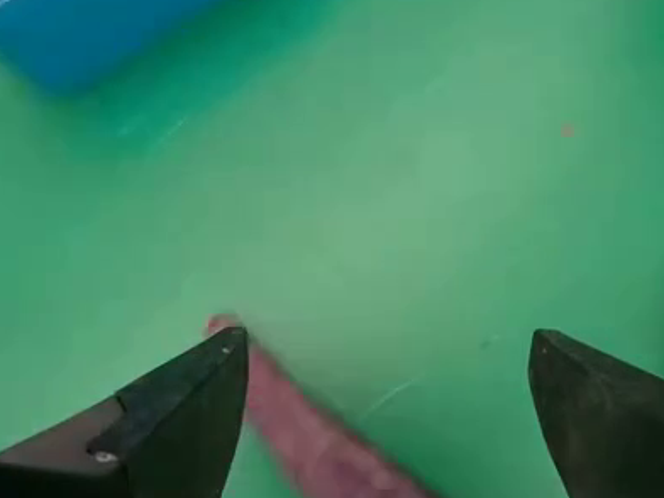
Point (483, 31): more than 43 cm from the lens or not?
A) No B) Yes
A
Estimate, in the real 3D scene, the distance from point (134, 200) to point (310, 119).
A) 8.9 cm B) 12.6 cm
A
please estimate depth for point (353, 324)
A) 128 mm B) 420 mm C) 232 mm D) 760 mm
C
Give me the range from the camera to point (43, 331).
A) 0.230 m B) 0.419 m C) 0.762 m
A
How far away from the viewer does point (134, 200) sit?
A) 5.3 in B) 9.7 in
B
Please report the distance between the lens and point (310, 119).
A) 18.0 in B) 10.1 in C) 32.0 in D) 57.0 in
B
